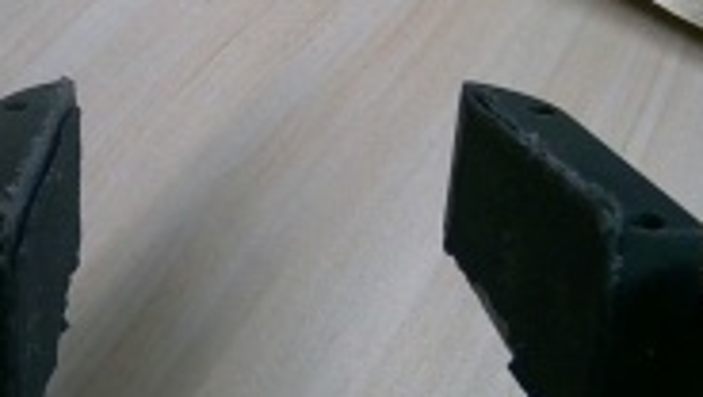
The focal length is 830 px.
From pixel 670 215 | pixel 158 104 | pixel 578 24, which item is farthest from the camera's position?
pixel 578 24

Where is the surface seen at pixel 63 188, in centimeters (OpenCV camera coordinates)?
(-3.2, -0.1, 8.8)

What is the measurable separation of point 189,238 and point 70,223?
0.054 m

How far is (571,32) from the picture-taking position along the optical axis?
0.641ft

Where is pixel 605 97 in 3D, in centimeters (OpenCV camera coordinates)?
(5.4, -2.3, 19.3)

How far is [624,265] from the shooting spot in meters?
0.076

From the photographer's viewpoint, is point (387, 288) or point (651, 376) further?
point (387, 288)

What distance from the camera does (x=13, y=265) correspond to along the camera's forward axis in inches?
2.72

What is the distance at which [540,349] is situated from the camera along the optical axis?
0.289 feet

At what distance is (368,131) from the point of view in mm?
168

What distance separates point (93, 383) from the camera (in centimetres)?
13.4

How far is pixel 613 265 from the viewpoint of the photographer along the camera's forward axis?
0.251 ft

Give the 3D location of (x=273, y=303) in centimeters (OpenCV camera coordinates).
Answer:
(-1.4, 1.8, 15.0)

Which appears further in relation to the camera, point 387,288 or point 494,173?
point 387,288

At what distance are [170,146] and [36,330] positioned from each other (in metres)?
0.076

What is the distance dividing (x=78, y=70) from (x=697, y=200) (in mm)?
132

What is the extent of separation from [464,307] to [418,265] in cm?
1.1

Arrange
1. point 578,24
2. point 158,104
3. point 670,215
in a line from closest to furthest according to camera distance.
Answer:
point 670,215 < point 158,104 < point 578,24

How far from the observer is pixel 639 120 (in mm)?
194

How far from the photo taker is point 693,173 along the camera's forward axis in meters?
0.195

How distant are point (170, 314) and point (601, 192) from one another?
84mm

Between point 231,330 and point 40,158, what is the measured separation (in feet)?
0.233

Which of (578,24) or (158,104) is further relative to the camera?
(578,24)
